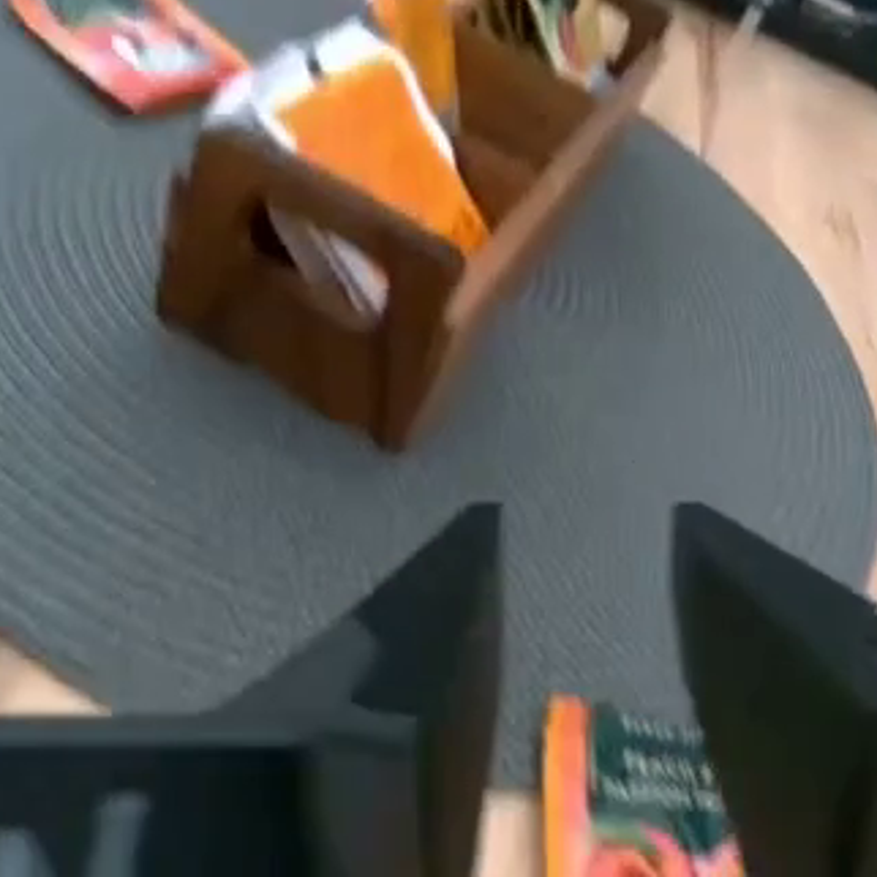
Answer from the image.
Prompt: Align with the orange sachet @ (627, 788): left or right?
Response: right

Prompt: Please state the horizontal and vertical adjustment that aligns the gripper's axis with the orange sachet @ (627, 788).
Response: Right by 1.5 cm, down by 9.3 cm

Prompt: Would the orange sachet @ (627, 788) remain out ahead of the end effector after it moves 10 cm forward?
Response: Nope

